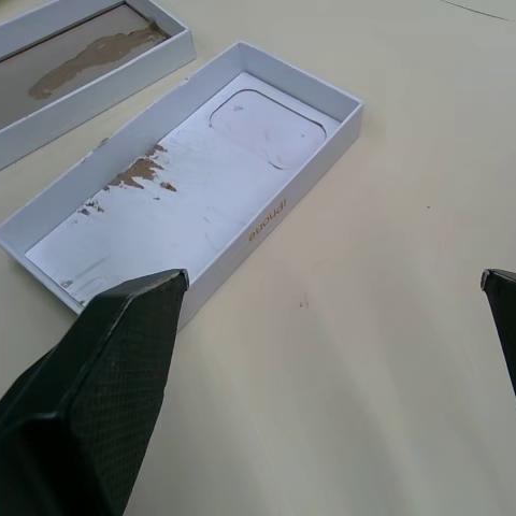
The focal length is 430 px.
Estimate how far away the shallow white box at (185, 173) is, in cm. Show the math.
Actual size ≈ 17.8 cm
Edges: (65, 302), (288, 64)
Size in the image = √((288 − 65)² + (302 − 64)²) = 326 px
Distance = focal length × actual size ÷ size in the image = 430 × 17.8 ÷ 326 = 23.5 cm
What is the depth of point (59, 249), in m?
0.211
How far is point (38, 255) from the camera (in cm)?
20.8
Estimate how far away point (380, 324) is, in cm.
19.9
